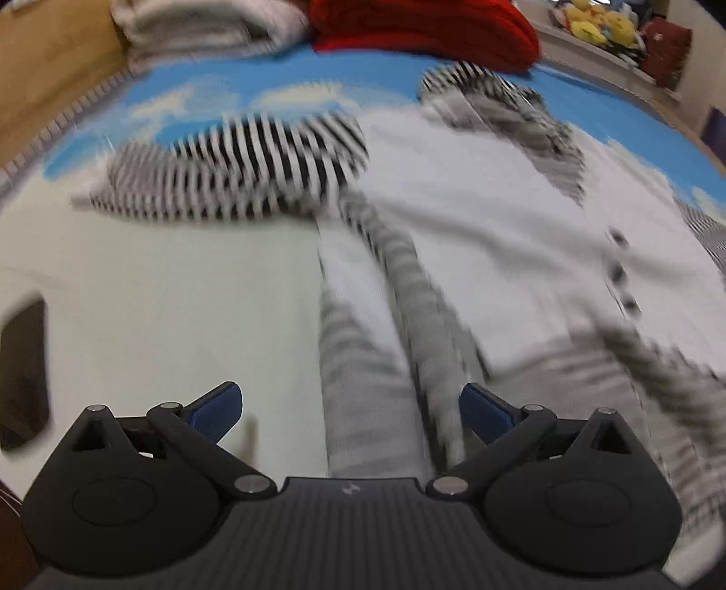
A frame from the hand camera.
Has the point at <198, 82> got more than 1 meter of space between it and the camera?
nope
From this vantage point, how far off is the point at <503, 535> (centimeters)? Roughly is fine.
4 centimeters
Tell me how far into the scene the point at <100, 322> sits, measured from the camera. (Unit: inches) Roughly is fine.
9 inches
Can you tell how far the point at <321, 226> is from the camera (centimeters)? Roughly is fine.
29 centimeters
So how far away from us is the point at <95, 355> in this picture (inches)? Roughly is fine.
9 inches
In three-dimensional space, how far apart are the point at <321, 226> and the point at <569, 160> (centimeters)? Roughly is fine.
36 centimeters
